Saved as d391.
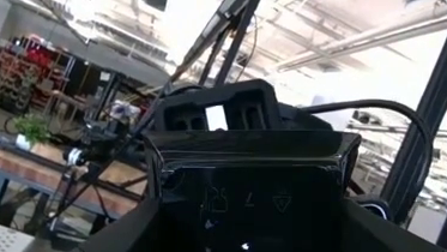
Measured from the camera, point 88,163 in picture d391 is 1.57 meters away.
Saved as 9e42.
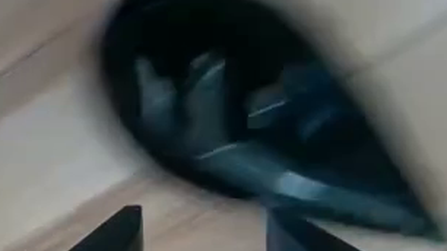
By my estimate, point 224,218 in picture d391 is 0.09 meters from the camera.
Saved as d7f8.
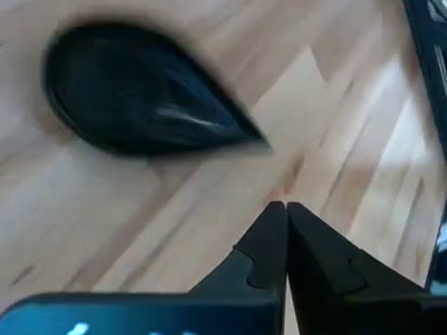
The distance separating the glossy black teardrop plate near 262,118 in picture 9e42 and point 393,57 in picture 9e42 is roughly 0.04 meters.
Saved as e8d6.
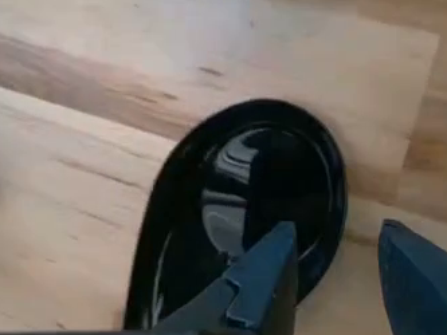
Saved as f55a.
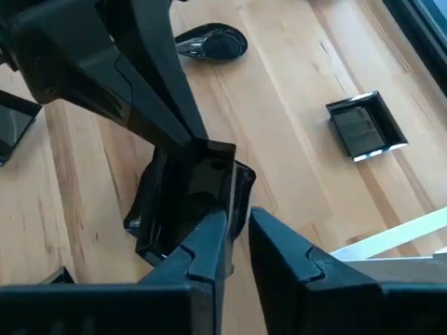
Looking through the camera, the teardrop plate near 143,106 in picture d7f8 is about 0.14 meters away.
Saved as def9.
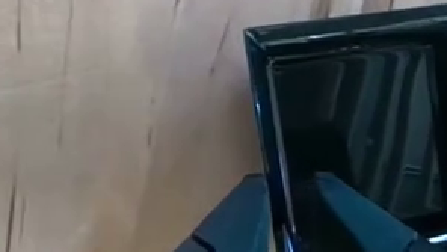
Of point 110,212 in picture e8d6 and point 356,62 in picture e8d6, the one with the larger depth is point 110,212 in picture e8d6.
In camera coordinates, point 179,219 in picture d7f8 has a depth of 0.16 meters.
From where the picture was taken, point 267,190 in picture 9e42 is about 0.13 meters away.
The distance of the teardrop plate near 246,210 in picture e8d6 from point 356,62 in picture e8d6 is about 0.05 meters.
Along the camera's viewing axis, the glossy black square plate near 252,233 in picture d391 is 0.09 meters out.
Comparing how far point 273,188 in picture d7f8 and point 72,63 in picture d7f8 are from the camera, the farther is point 273,188 in picture d7f8.
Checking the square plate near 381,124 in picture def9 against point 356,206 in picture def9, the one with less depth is point 356,206 in picture def9.
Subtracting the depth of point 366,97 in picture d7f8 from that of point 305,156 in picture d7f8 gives -0.07 meters.
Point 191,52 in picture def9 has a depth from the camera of 0.12 meters.
